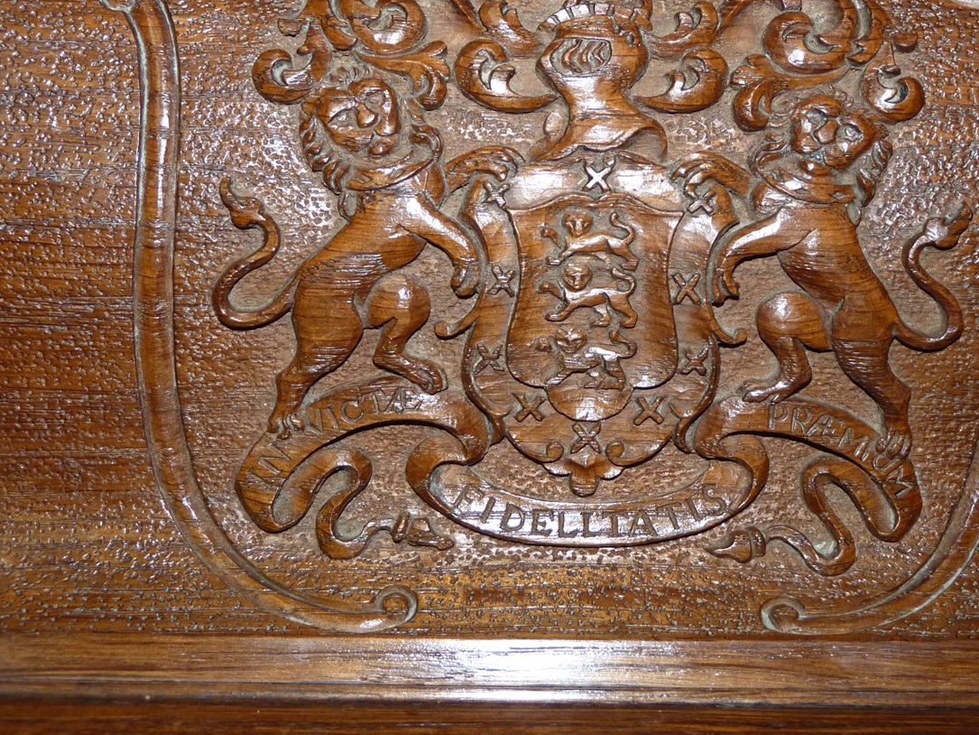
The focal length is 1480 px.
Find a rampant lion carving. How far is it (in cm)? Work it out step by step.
Location: (827, 259)
Edge pixels: (794, 108), (892, 454)
Size in the image = √((892 − 794)² + (454 − 108)²) = 360 px
Real size ≈ 12.0 cm
Distance from the camera = focal length × real size / size in the image = 1480 × 12.0 / 360 = 49.3 cm
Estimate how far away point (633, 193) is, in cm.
49.3
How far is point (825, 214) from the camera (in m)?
0.493
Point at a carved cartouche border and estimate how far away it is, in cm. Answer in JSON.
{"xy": [404, 602], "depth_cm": 49.6}
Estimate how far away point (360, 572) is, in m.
0.499
